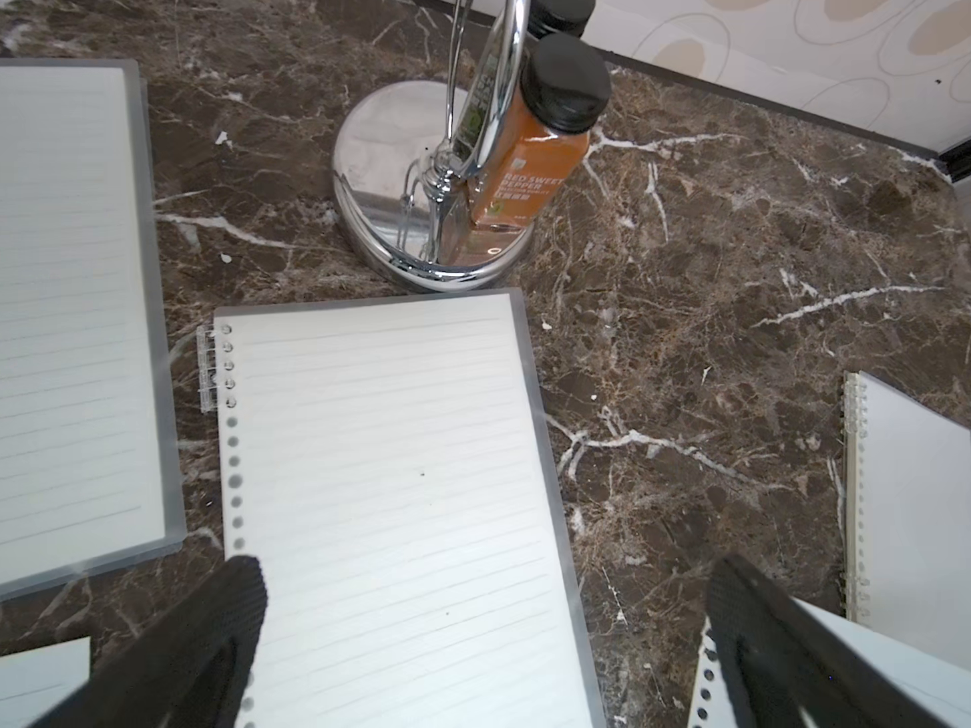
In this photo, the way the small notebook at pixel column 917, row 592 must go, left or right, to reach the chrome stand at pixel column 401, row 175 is left.
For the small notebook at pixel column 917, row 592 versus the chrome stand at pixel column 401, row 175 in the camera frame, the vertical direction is down.
